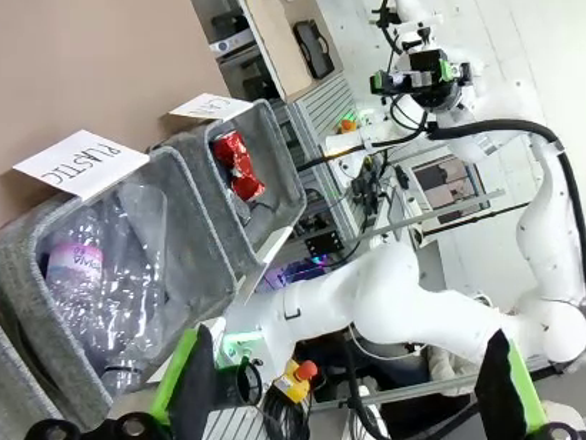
Distance of the point at column 79, row 136 from the lens in m? Round it.
Answer:
0.56 m
How far away does the point at column 253, row 410 sit from the point where this was shot in m? Round it.
Answer:
1.04 m
If I'm looking through this camera, how far away is the point at column 259, row 33 in m? Round it.
Answer:
1.85 m
Any idea how far the point at column 265, row 420 is from the point at column 19, row 406 in m? Round it.
Answer:
0.76 m
In this picture, how far from the camera is the point at column 19, row 406 in m? Round it.
Answer:
0.38 m
If I'm looking through this camera, how far away is the point at column 265, row 420 in m? Round it.
Answer:
1.07 m
